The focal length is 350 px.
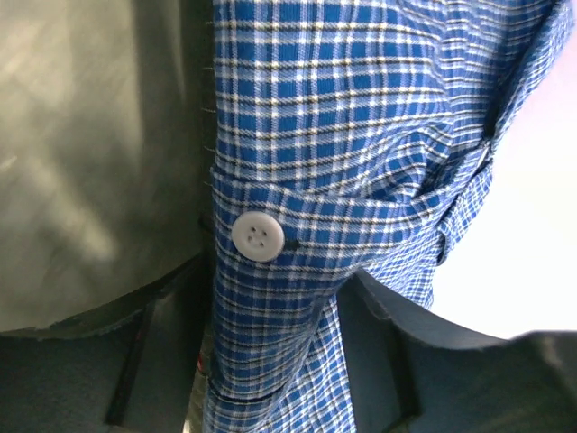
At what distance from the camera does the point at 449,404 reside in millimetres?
52

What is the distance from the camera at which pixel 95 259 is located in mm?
109

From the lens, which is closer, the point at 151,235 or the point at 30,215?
the point at 30,215

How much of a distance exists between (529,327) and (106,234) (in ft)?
1.276

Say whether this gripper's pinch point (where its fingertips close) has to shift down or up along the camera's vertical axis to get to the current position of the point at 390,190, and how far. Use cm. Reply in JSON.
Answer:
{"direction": "up", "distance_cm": 2.7}

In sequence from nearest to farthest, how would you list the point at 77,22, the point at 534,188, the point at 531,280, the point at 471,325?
the point at 77,22
the point at 534,188
the point at 531,280
the point at 471,325

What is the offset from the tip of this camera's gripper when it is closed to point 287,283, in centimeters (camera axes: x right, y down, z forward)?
(0.6, 0.2, -4.0)

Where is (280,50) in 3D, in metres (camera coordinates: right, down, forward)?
(-0.002, -0.040, 0.084)

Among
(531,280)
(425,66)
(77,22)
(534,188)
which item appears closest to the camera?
(77,22)

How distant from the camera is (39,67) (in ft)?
0.261

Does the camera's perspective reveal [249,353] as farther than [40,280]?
Yes

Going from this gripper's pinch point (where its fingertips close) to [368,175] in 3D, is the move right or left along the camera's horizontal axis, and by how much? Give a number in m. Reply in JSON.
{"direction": "right", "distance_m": 0.031}

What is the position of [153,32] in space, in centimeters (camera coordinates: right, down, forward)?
(-3.7, -5.1, 9.6)

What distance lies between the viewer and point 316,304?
4.65 inches

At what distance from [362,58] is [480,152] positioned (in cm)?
11.4

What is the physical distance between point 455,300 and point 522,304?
0.065 meters

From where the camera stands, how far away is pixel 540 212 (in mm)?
281

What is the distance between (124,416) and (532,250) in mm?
335

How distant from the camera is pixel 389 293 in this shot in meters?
0.099

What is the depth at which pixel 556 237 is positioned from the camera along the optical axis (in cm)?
28.3

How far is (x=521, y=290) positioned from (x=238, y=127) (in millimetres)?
344

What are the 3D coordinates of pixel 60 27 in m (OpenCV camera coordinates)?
(-0.052, -0.044, 0.080)

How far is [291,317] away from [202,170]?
6.1 centimetres

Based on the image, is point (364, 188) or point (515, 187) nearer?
point (364, 188)

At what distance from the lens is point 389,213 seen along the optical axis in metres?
0.109

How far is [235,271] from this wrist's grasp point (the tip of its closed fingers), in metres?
0.043

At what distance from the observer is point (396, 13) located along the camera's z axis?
0.312 feet
